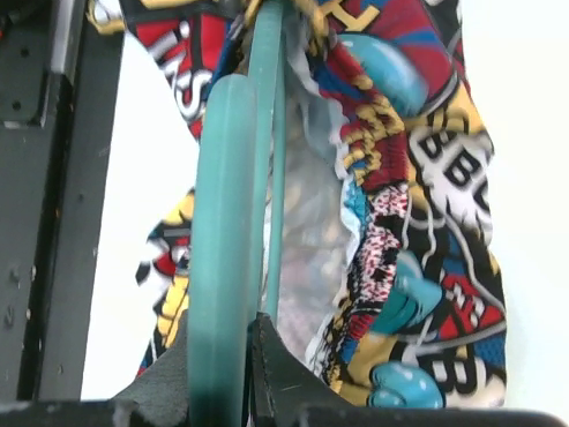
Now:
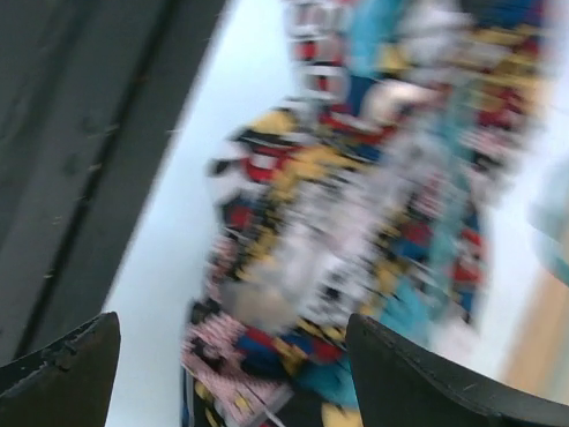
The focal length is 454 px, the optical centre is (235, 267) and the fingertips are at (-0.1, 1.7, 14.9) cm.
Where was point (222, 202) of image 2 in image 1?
[155, 305]
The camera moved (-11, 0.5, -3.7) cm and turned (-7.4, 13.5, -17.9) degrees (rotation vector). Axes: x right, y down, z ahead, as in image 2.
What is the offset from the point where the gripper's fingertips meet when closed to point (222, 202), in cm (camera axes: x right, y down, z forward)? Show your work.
In image 1: (155, 305)
Lens distortion: small
Corrected for the turn = (155, 305) rotated by (7.4, -13.5, 17.9) degrees = (40, 202)
Disparity in x = 40 - 222 = -182 px
Pixels from centre = 40 - 235 = -195 px
Depth = (focal length * move right - pixels from centre * move ahead) / disparity = (454 * (-11) - (-195) * (-3.7)) / (-182) = (-4994 - 721.5) / (-182) = -5715.5 / (-182) = 31.4 cm
Right of the camera = (x - centre x) * depth / focal length = (222 - 235) * 31.4 / 454 = -0.9 cm
Down from the camera = (y - centre y) * depth / focal length = (202 - 267) * 31.4 / 454 = -4.5 cm
From the fingertips = (right, down, depth) - fingertips = (-0.9, -4.5, 31.4) - (-0.1, 1.7, 14.9) = (-0.8, -6.2, 16.5) cm
If I closed now, would that point be between the fingertips? no
